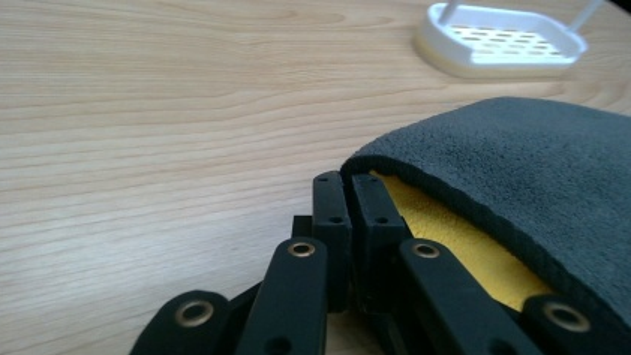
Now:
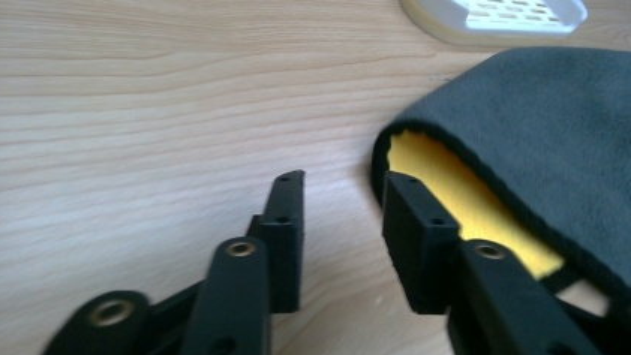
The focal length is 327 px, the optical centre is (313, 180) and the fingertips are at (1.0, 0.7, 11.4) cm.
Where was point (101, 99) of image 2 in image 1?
[184, 126]
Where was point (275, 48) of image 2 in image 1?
[311, 86]
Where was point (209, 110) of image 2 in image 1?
[263, 132]
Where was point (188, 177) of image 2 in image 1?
[249, 181]
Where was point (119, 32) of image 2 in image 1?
[195, 78]
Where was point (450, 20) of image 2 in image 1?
[457, 58]
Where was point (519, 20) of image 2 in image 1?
[522, 55]
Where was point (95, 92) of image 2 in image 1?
[180, 121]
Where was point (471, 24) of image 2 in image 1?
[477, 61]
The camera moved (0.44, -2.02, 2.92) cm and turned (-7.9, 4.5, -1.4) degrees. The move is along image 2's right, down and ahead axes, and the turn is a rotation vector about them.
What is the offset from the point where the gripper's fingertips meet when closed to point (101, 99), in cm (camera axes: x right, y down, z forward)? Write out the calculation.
In image 1: (184, 126)
Lens distortion: small
Corrected for the turn = (184, 126) rotated by (7.9, -4.5, 1.4) degrees = (150, 72)
Shift in x = 150 - 101 = 49 px
Pixels from centre = 150 - 313 = -163 px
Depth = (focal length * move right - pixels from centre * move ahead) / shift = (327 * 0.44 - (-163) * 2.92) / 49 = (143.88 - (-475.96)) / 49 = 619.84 / 49 = 12.6 cm
Right of the camera: about -8.3 cm
Down from the camera: about -3.2 cm
From the fingertips = (right, down, depth) - fingertips = (-8.3, -3.2, 12.6) - (1.0, 0.7, 11.4) = (-9.3, -3.9, 1.2) cm
Is that point where the fingertips would close? no
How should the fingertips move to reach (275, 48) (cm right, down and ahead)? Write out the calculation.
In image 1: (311, 86)
Lens distortion: small
Corrected for the turn = (311, 86) rotated by (7.9, -4.5, 1.4) degrees = (287, 34)
Shift in y = 34 - 48 = -14 px
Pixels from centre = 34 - 180 = -146 px
Depth = (focal length * move down - pixels from centre * move ahead) / shift = (327 * (-2.02) - (-146) * 2.92) / (-14) = (-660.54 - (-426.32)) / (-14) = -234.22 / (-14) = 16.7 cm
Right of the camera = (x - centre x) * depth / focal length = (275 - 313) * 16.7 / 327 = -1.9 cm
Down from the camera = (y - centre y) * depth / focal length = (48 - 180) * 16.7 / 327 = -6.7 cm
From the fingertips = (right, down, depth) - fingertips = (-1.9, -6.7, 16.7) - (1.0, 0.7, 11.4) = (-2.9, -7.4, 5.3) cm
Is that point where the fingertips would close? no
